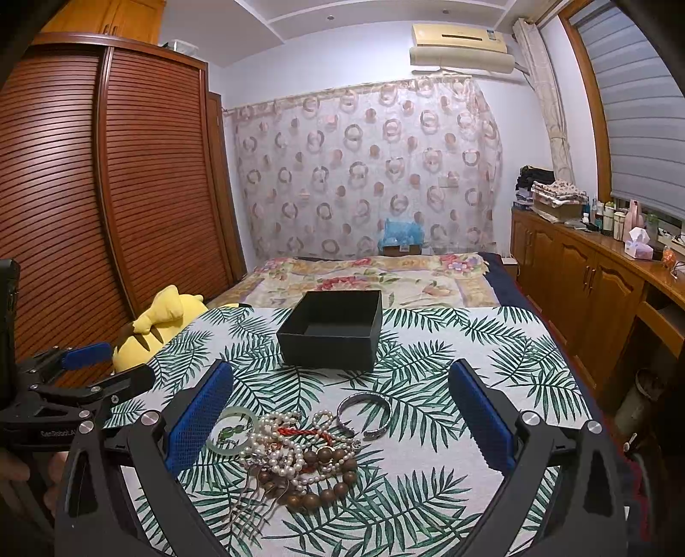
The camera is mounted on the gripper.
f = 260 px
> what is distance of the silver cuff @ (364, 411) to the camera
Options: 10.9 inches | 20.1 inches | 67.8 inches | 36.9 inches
10.9 inches
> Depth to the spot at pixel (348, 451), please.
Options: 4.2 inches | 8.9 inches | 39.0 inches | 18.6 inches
8.9 inches
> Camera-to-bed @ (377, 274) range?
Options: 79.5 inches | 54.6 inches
54.6 inches
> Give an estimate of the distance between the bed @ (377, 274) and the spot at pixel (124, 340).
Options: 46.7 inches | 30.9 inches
46.7 inches
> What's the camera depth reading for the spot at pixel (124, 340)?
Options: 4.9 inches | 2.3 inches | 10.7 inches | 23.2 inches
23.2 inches
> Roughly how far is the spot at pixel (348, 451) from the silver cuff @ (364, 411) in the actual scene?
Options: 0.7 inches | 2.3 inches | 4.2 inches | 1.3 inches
2.3 inches
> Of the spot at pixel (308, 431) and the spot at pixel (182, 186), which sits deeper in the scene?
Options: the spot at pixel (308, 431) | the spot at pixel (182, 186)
the spot at pixel (182, 186)
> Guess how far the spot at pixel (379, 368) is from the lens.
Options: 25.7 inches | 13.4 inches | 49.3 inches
13.4 inches
